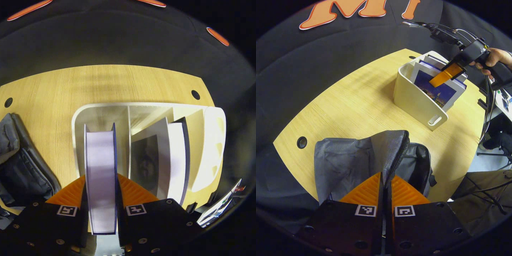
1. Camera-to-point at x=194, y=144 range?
22.9 cm from the camera.
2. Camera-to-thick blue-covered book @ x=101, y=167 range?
12.0 cm from the camera.
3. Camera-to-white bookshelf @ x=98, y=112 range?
17.7 cm from the camera.
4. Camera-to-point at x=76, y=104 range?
34.1 cm from the camera.
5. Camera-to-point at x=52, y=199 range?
6.5 cm from the camera.
